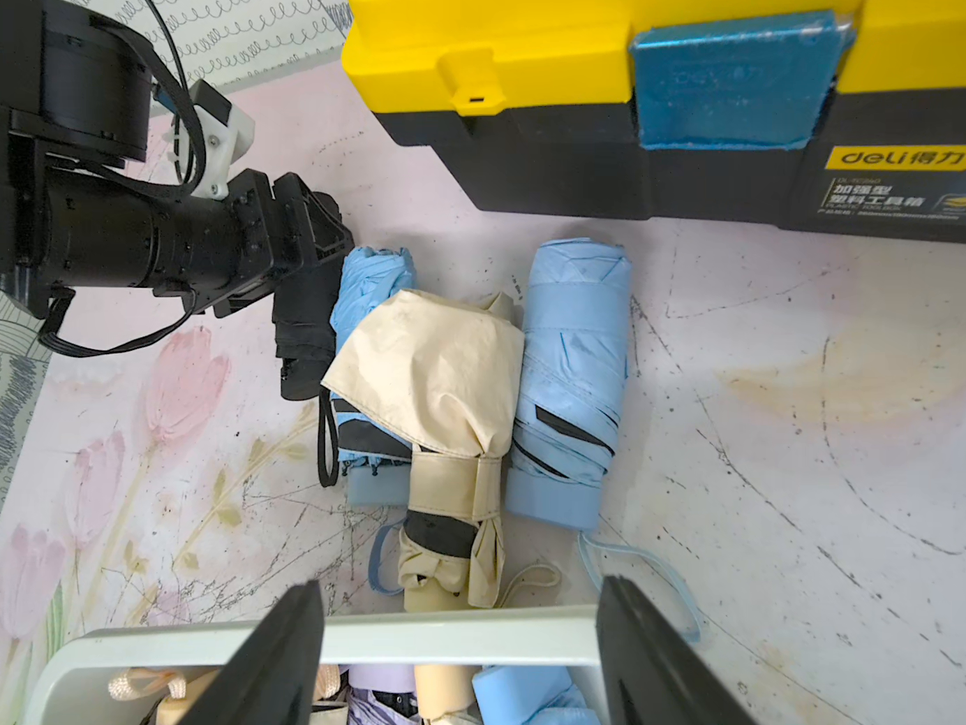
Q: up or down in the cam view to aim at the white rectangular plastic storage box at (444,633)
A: down
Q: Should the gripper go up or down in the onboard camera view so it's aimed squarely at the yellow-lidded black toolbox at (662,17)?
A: up
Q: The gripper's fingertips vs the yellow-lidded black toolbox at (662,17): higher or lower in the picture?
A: lower
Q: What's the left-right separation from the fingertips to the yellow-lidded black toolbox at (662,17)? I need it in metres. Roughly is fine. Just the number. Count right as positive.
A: 0.07
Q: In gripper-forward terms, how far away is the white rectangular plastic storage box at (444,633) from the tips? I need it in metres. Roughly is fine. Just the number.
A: 0.03
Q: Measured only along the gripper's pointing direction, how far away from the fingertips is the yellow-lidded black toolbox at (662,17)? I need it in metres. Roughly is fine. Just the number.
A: 0.14
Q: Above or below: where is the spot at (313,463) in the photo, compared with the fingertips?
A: above
